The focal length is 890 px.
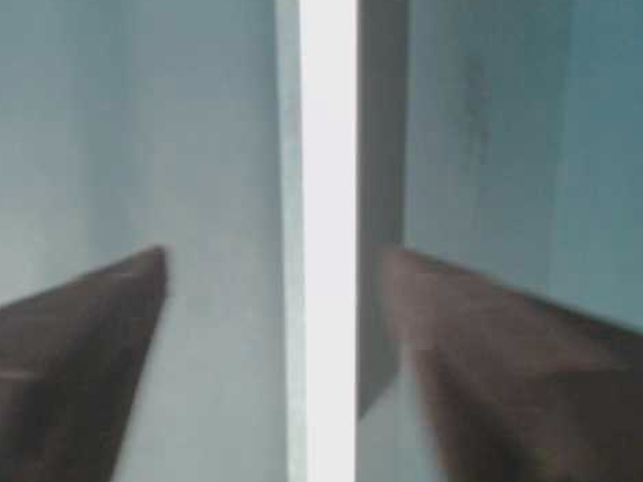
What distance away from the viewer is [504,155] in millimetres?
296

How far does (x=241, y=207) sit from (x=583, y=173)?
116 mm

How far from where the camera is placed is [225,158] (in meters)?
0.305

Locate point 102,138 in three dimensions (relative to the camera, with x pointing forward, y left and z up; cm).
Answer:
(30.6, 7.6, 3.6)

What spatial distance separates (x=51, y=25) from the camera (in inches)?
11.50

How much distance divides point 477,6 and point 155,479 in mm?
219

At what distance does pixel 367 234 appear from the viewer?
31.0 cm

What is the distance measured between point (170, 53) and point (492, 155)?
0.112 metres

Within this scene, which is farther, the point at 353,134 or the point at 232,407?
the point at 232,407

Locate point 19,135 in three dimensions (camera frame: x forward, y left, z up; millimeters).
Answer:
(307, 106, 37)

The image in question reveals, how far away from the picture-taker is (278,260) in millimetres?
318

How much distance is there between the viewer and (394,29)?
285 millimetres

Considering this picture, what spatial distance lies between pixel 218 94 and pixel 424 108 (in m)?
0.069

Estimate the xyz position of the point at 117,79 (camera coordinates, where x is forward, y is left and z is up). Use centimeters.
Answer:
(29.8, 6.9, 5.5)

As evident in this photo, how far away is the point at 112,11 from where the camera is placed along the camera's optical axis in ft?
0.950

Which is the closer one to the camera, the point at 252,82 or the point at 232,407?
the point at 252,82

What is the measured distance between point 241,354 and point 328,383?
0.037 metres

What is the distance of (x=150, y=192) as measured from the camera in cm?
31.1

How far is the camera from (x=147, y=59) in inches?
11.61

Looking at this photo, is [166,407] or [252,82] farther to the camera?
[166,407]

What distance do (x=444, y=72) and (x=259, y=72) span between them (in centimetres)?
6.1
